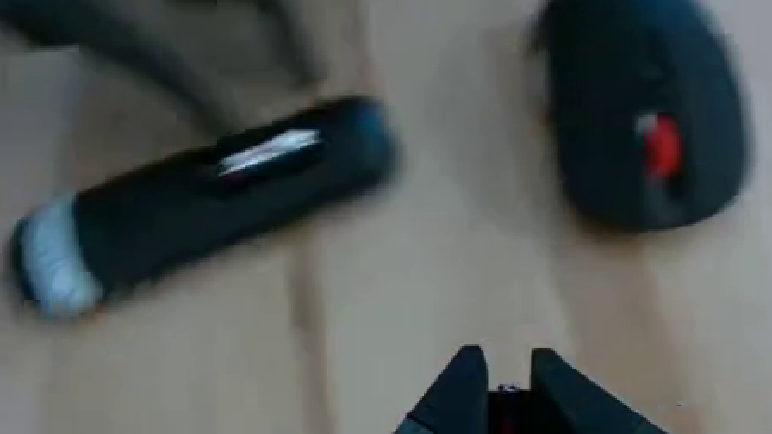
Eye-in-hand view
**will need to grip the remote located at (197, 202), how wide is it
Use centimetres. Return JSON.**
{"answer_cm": 3.5}

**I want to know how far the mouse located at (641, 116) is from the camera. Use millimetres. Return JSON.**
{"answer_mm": 163}

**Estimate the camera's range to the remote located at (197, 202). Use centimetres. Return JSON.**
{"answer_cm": 18.4}

